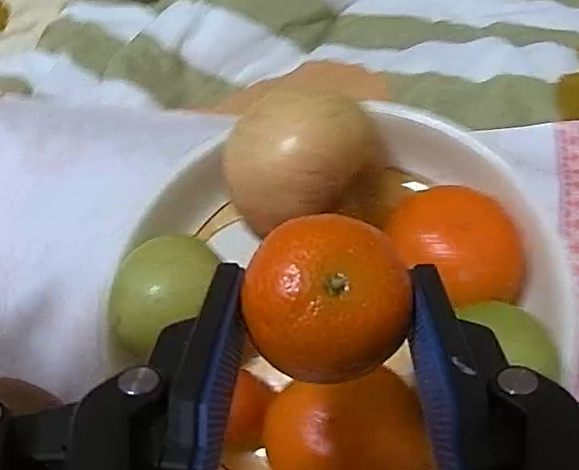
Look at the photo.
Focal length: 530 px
Q1. the depth at pixel (61, 329)?
A1. Approx. 26.4 cm

Q2. How much distance separates the camera from pixel (321, 312)?
A2. Approx. 10.0 cm

Q3. Would you say pixel (572, 86) or pixel (487, 450) is farther from the camera?
A3. Pixel (572, 86)

Q4. So how far away from us is pixel (140, 229) in this picture?
A4. Approx. 24.2 cm

